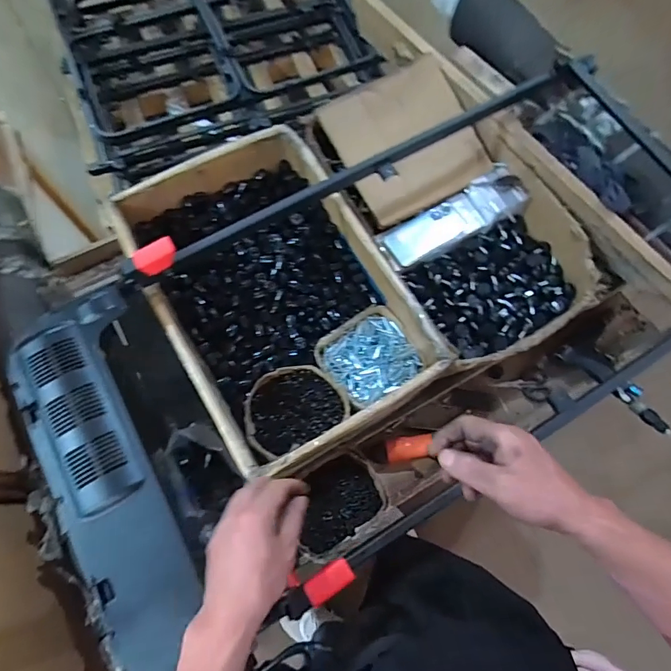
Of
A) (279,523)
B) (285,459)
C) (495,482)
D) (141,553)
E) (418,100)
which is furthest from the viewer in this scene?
(418,100)

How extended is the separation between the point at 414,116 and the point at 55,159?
155.5cm

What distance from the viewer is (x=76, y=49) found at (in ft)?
5.185

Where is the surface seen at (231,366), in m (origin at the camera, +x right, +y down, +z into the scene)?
(-0.181, 0.054, 0.767)

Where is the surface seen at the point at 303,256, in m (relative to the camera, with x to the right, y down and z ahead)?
(-0.059, -0.144, 0.794)

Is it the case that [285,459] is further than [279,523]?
Yes

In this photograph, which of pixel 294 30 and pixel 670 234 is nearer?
pixel 670 234

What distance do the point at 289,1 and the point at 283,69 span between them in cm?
24.6

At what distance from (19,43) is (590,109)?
7.205ft

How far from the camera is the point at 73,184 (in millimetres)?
1760

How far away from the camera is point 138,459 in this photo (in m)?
0.542

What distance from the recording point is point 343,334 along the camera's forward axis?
2.529 feet

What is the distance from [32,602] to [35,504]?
124 mm

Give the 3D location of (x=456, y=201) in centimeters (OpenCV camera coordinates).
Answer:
(23.8, -26.4, 86.7)

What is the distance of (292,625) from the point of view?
123.6cm

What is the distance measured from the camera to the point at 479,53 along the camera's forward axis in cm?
94.1

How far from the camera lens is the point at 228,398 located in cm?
72.4

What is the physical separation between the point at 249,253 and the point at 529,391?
0.592 meters

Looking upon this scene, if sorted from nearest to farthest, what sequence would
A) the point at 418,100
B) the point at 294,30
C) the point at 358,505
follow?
the point at 358,505 < the point at 418,100 < the point at 294,30

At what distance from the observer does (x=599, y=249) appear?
83.4 centimetres

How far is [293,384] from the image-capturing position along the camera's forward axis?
0.748 metres

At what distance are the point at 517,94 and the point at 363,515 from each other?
78.5cm

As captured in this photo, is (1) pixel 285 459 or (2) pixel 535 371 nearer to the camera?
(1) pixel 285 459
